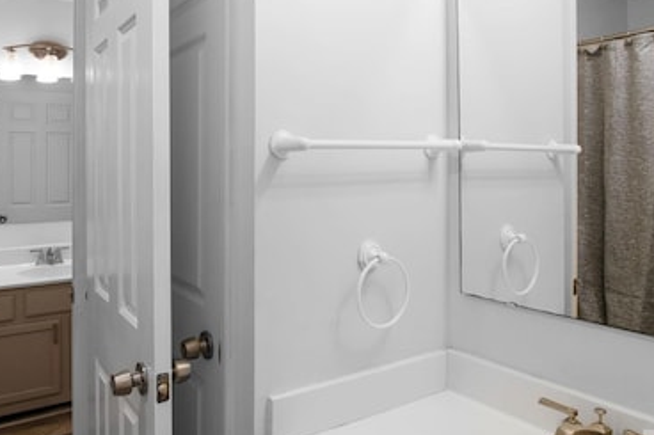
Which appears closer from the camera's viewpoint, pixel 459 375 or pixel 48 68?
pixel 459 375

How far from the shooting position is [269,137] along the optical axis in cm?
104

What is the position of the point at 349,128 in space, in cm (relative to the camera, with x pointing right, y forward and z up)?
(5, 117, 21)

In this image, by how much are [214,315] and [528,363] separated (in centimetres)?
73

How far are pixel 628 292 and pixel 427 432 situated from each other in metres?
0.50

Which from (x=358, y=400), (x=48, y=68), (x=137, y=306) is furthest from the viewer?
(x=48, y=68)

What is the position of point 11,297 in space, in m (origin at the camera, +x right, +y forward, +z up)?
(-1.69, 2.59, -0.43)

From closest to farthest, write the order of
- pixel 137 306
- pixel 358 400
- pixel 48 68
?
1. pixel 137 306
2. pixel 358 400
3. pixel 48 68

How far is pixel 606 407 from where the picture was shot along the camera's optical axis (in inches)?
45.3

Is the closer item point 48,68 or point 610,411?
point 610,411

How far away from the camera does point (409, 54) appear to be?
1.27 metres

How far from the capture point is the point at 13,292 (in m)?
2.59

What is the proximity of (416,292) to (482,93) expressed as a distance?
0.52 meters

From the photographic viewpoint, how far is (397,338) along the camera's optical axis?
1.32 meters

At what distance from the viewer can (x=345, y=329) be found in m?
1.21

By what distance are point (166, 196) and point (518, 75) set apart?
858 millimetres

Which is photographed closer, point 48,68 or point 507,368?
point 507,368

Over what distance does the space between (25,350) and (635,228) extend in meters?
2.83

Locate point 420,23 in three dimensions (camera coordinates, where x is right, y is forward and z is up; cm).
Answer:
(23, 129, 50)

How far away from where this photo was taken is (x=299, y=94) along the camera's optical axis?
1.08m

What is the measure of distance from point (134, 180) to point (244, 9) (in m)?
0.43

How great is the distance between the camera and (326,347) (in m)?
1.18

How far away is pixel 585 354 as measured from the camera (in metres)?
1.19
